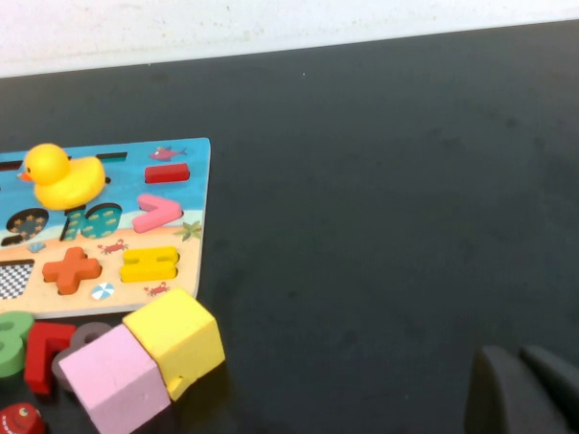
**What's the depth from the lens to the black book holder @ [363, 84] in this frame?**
no black book holder in view

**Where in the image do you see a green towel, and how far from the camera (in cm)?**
green towel not visible

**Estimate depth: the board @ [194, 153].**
40.5 cm

